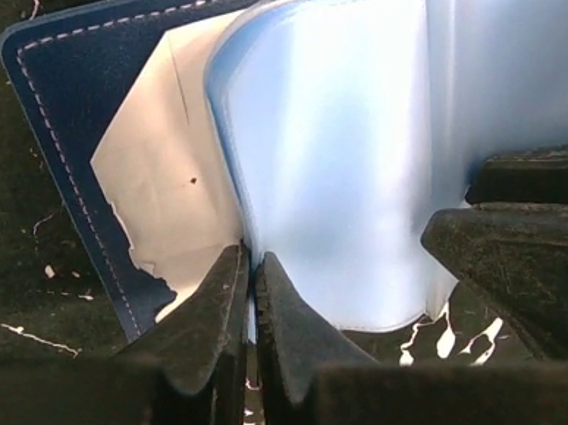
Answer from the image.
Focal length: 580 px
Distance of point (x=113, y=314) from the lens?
159 mm
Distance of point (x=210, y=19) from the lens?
114 mm
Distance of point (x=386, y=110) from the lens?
130 mm
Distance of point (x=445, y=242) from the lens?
132 mm
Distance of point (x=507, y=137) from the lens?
146 mm
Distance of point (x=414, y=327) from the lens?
195 mm
